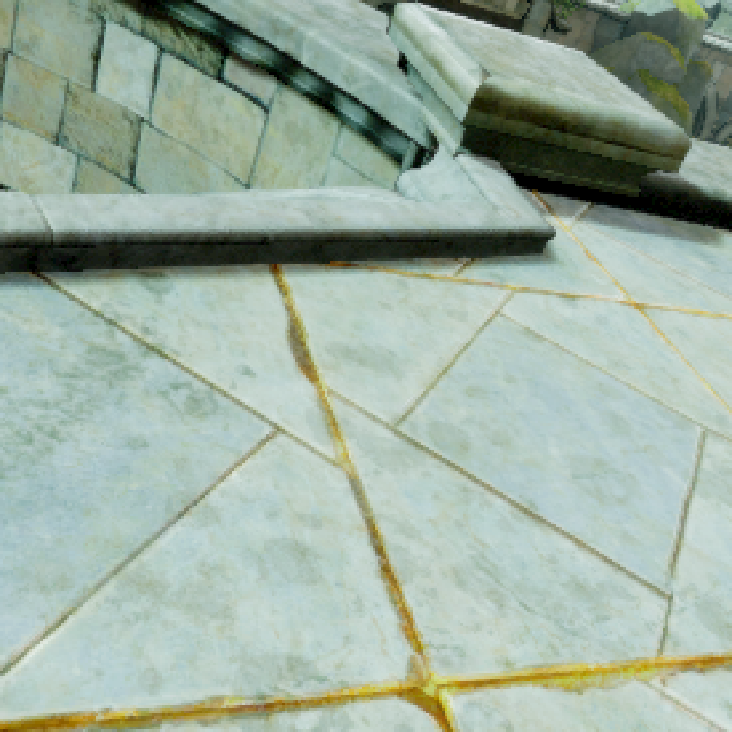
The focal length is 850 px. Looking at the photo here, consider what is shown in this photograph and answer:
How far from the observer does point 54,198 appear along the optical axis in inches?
74.4

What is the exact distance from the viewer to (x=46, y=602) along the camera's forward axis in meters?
1.23

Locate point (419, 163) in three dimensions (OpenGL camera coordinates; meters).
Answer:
(0.22, 0.84, -3.46)

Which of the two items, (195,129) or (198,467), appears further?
(195,129)

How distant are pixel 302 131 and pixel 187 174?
0.85 m

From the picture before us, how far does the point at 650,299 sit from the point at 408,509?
1547mm

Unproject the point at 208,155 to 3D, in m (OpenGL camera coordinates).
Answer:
(-0.81, 1.10, -4.37)

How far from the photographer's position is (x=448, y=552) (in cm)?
157

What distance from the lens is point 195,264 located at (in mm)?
2048

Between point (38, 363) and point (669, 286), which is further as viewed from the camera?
point (669, 286)

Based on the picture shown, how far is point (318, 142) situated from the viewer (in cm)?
390

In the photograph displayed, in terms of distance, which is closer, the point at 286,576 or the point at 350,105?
the point at 286,576

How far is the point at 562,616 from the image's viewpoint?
1.54m

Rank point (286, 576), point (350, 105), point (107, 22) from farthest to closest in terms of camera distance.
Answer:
point (107, 22), point (350, 105), point (286, 576)

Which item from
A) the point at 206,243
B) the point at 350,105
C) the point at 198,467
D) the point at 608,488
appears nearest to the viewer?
the point at 198,467

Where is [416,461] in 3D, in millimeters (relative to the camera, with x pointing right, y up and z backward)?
(103, -190, -1745)

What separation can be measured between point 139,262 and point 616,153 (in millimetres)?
1973

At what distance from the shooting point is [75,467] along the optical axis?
4.72 ft

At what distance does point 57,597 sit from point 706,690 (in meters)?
1.10

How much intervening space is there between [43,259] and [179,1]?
2.71 m

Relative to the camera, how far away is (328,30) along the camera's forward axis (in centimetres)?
367

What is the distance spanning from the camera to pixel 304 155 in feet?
13.0

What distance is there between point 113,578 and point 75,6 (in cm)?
393
